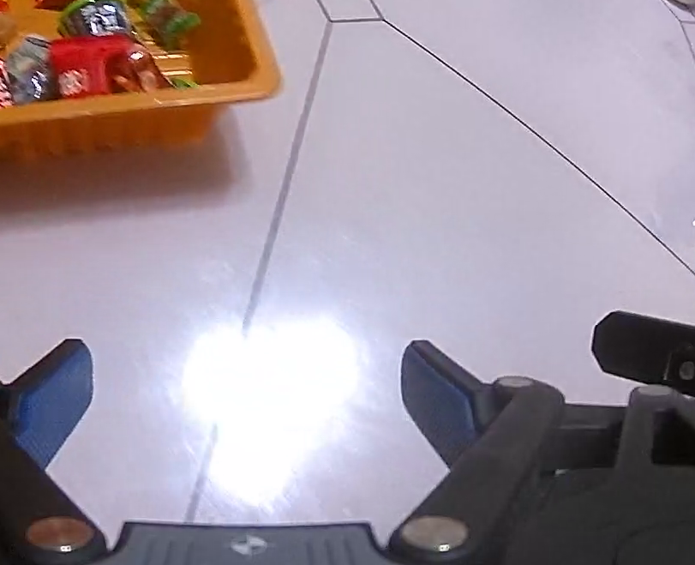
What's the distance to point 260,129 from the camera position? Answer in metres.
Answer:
Looks like 0.381 metres.
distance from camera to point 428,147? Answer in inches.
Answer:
Maybe 16.2 inches.
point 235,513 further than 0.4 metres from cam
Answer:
No.
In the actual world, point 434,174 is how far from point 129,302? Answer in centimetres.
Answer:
The distance is about 20.6 centimetres.
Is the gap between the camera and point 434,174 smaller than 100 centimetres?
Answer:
Yes.
